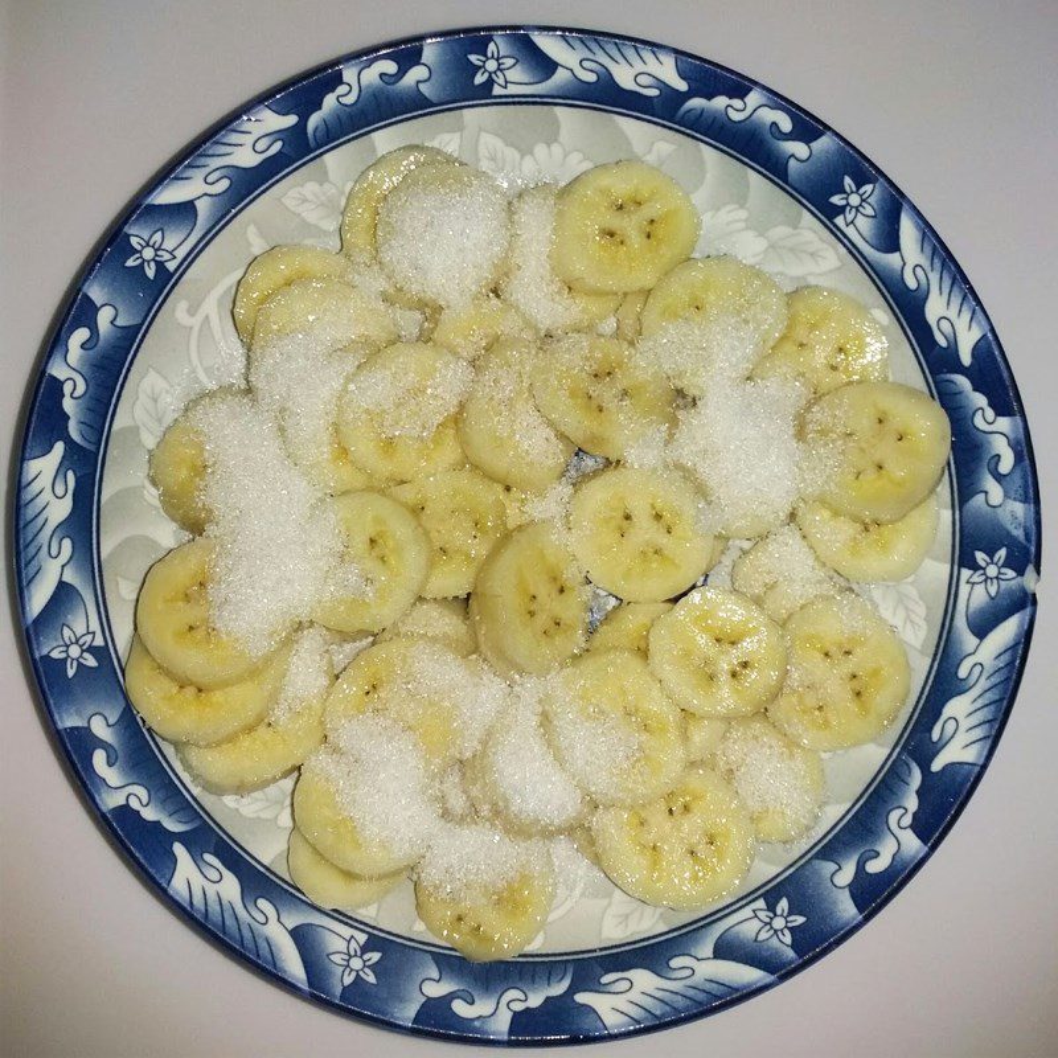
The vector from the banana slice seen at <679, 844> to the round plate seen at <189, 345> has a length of 6.2 inches.
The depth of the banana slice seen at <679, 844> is 10.6 inches.
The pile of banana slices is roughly 6.7 inches across.
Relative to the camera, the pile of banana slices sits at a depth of 10.3 inches.
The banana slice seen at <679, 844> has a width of 1.4 inches.
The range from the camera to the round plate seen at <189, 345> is 10.7 inches.
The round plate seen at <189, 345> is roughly 9.0 inches across.
